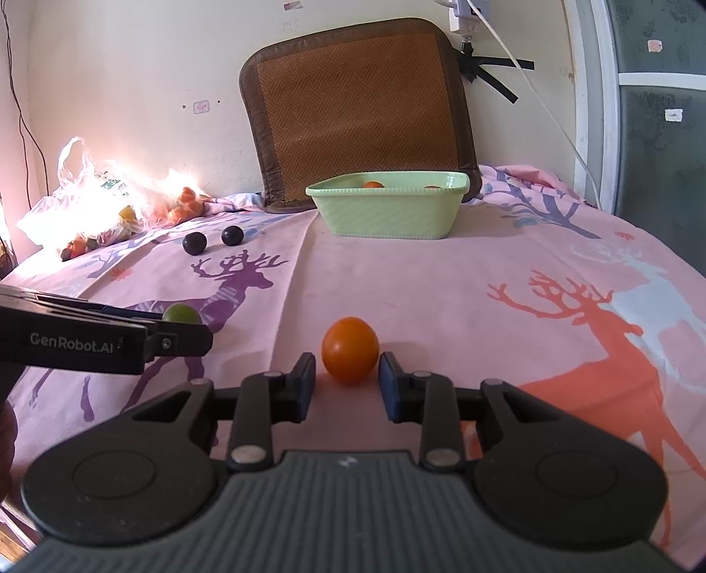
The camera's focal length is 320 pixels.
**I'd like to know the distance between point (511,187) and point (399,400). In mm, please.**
Around 507 mm

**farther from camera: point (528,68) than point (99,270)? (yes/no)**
Yes

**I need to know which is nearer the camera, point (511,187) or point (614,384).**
Point (614,384)

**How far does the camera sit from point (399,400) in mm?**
Around 93 mm

